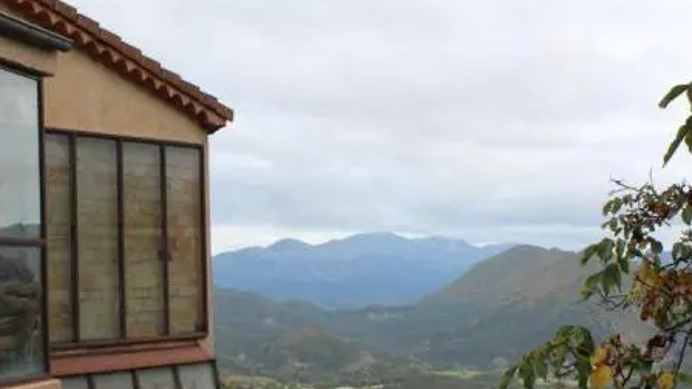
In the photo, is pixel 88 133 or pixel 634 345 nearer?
pixel 634 345

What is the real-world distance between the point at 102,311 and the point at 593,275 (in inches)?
325

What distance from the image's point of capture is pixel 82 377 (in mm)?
11990

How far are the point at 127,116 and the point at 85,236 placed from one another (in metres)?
1.62

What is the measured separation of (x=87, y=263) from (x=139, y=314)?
101 centimetres

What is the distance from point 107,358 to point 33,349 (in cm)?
359

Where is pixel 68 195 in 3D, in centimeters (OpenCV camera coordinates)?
(-331, 1, 1223)

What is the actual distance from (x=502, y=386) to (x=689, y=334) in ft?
4.49

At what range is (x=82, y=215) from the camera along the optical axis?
12404 millimetres

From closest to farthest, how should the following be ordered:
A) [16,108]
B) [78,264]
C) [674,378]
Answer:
[674,378] < [16,108] < [78,264]

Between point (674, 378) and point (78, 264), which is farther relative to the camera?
point (78, 264)

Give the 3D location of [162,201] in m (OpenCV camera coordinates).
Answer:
(-2.36, 0.09, 13.30)

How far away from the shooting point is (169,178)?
13428mm

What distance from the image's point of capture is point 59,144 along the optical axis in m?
12.1

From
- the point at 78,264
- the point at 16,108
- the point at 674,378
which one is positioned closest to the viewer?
the point at 674,378

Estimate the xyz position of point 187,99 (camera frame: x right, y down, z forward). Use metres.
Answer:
(-2.05, -1.23, 13.42)

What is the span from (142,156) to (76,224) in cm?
134

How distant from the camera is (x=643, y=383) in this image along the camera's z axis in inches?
196

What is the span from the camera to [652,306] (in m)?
6.21

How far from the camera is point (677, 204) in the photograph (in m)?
6.30

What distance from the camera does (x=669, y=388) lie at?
5100 millimetres

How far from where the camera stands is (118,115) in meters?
12.8

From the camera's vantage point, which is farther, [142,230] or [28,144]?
[142,230]
